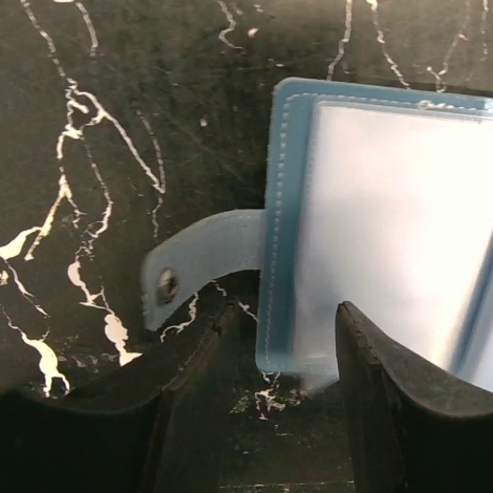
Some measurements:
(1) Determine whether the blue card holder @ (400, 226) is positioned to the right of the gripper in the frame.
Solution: yes
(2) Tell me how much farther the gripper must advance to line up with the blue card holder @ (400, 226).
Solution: 1.5 centimetres
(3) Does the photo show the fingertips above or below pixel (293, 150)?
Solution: below
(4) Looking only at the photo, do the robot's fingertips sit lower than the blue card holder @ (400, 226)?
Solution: yes
